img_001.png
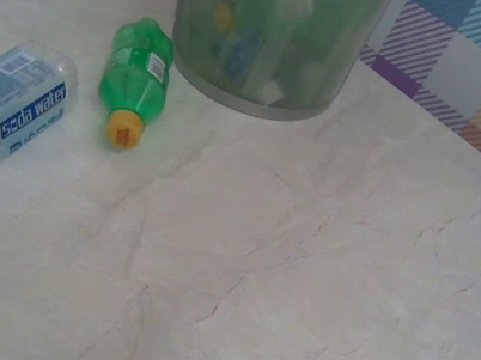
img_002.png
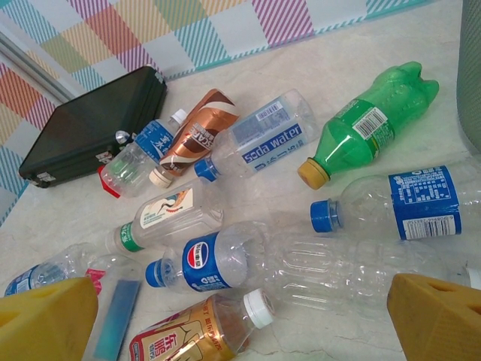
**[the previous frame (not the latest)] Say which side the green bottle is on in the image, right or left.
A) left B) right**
A) left

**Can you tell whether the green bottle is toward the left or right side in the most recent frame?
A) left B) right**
B) right

